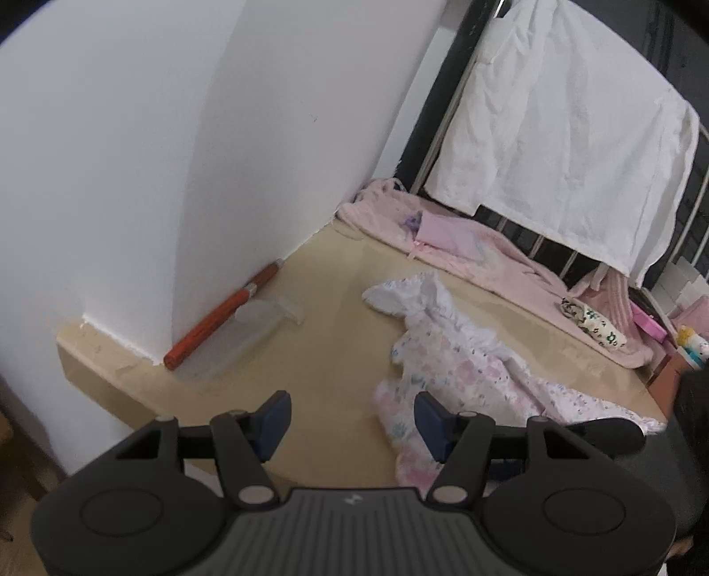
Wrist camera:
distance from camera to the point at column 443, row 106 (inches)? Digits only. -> 29.0
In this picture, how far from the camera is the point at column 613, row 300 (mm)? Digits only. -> 721
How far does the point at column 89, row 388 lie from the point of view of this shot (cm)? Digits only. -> 16.8
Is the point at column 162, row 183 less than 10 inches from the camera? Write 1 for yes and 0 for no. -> 1
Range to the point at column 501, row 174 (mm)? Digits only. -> 710
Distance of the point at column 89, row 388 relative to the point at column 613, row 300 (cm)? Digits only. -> 107.5
